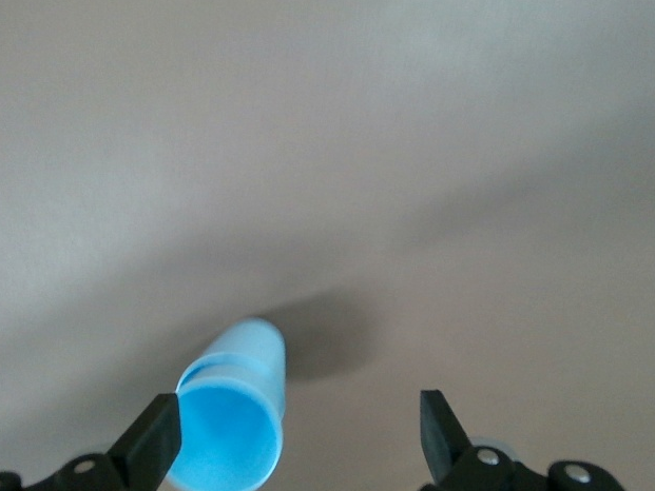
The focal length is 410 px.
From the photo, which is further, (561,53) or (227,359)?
(561,53)

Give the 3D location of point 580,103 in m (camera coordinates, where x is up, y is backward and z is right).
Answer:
(0.104, -0.295, 0.185)

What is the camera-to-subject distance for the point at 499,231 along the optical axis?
1.054 ft

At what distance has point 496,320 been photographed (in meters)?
0.340

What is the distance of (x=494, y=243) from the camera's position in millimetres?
324

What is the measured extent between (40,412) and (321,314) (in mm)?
283

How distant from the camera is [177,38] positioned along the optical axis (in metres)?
0.299

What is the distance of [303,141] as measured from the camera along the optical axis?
313 mm

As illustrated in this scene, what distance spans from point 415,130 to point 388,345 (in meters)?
0.179

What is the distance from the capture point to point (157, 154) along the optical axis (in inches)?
12.59

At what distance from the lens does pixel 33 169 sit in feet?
1.076

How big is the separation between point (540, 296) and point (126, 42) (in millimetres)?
378

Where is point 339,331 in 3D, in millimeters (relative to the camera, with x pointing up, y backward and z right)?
(-74, -350, 10)

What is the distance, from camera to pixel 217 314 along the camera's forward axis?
13.79 inches

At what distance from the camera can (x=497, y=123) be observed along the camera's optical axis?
30.2 centimetres

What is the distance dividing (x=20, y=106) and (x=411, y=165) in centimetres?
30.7

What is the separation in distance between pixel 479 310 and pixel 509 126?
0.147m

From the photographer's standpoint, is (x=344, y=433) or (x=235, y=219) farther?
(x=344, y=433)

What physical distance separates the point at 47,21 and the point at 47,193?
128 mm

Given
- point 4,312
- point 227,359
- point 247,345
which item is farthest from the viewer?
point 4,312

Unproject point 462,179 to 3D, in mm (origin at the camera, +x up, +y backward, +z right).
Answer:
(51, -313, 104)

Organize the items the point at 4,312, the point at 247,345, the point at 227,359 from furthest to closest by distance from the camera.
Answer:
1. the point at 4,312
2. the point at 247,345
3. the point at 227,359
